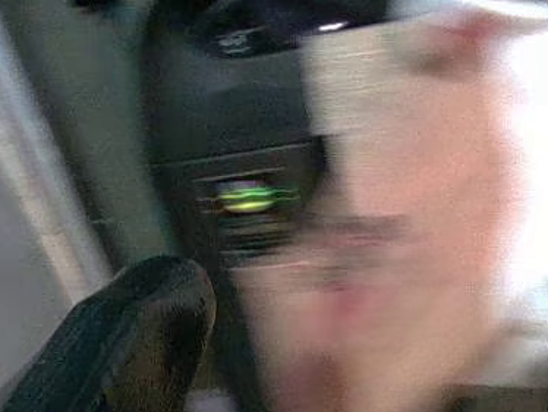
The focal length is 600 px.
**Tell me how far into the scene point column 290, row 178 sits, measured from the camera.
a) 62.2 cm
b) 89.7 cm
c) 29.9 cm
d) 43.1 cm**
c

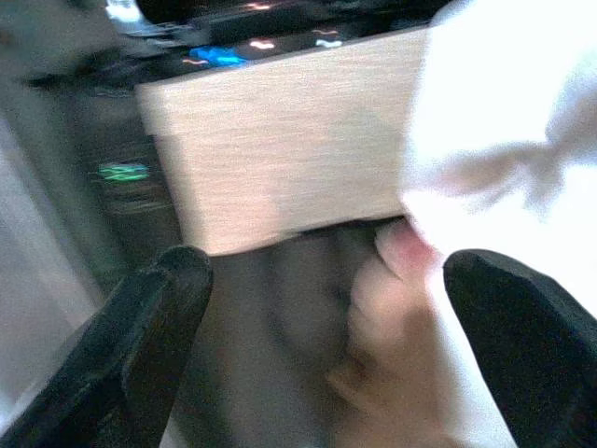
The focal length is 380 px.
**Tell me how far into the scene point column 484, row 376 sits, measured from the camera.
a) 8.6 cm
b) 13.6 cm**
a

